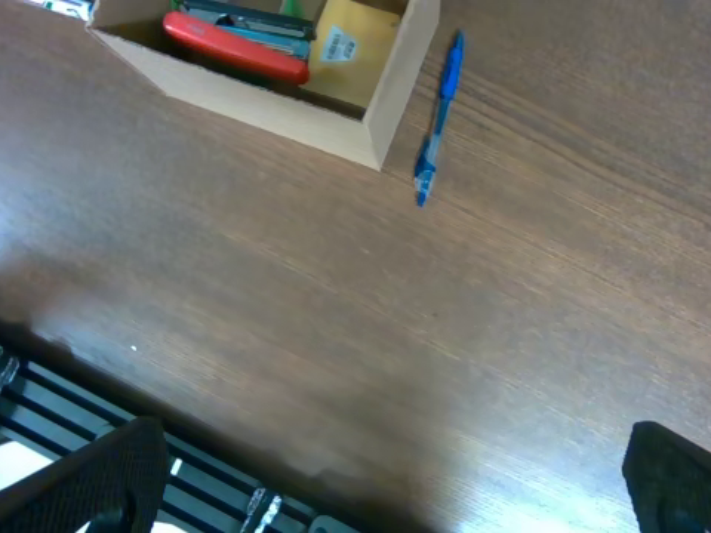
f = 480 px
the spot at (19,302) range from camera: 41.9 centimetres
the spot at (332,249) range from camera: 38.7 centimetres
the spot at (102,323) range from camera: 40.9 centimetres
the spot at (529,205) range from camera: 36.9 centimetres
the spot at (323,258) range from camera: 38.8 centimetres
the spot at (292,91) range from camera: 39.4 centimetres
